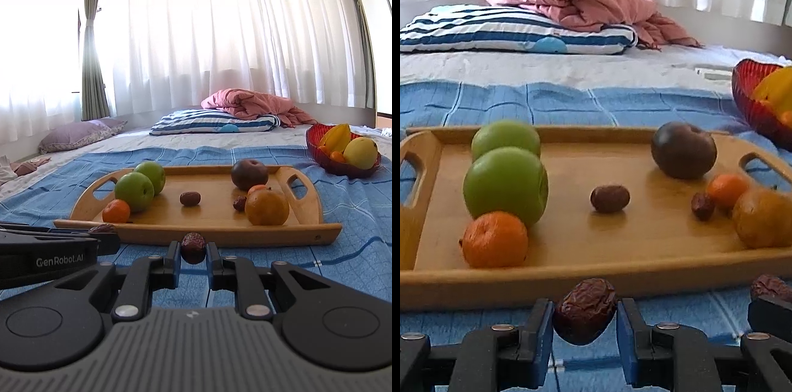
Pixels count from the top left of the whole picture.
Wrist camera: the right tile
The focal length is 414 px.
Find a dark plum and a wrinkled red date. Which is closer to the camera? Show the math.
Dark plum: pixel (683, 150), depth ≈ 36.7 cm
Wrinkled red date: pixel (587, 310), depth ≈ 14.5 cm
Depths: 14.5 < 36.7
Closer to the camera: wrinkled red date
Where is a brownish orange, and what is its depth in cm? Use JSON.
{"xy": [767, 217], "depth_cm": 26.2}
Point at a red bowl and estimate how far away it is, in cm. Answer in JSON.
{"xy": [771, 127], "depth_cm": 52.1}
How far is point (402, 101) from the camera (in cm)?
52.5
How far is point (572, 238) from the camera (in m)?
0.286
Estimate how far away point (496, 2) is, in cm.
120.2
